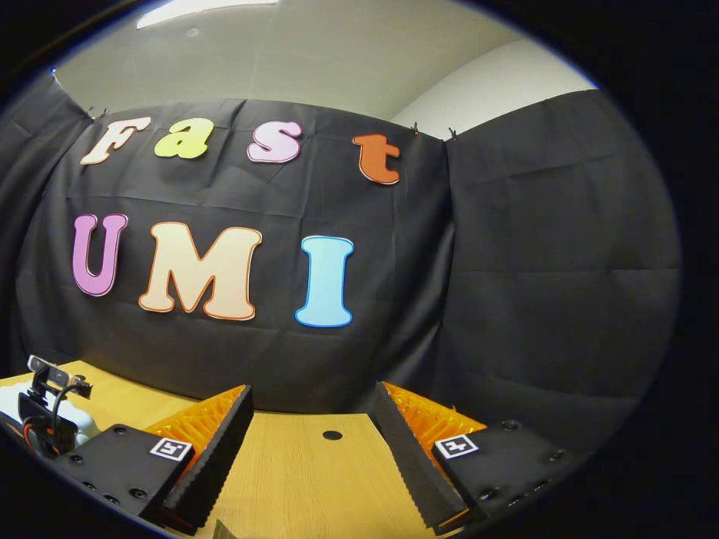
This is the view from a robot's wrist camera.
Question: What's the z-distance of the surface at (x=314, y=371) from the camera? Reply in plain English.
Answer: The surface at (x=314, y=371) appears at a camera distance of 27.2 inches.

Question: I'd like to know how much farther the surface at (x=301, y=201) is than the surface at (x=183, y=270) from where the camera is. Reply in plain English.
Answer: The distance from the camera to the surface at (x=301, y=201) minus the distance to the surface at (x=183, y=270) comes out to 6.8 inches.

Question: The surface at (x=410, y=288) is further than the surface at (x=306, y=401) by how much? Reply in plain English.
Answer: Depth-wise, the surface at (x=410, y=288) exceeds the surface at (x=306, y=401) by 6.9 inches.

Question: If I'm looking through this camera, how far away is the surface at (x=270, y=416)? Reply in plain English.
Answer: The surface at (x=270, y=416) appears at a camera distance of 23.6 inches.

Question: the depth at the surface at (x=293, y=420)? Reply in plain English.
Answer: The distance between the lens and the surface at (x=293, y=420) is 23.9 inches.

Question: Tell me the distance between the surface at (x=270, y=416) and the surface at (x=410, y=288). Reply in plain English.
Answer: Taking depth into account, the surface at (x=270, y=416) and the surface at (x=410, y=288) are 26.5 inches apart.

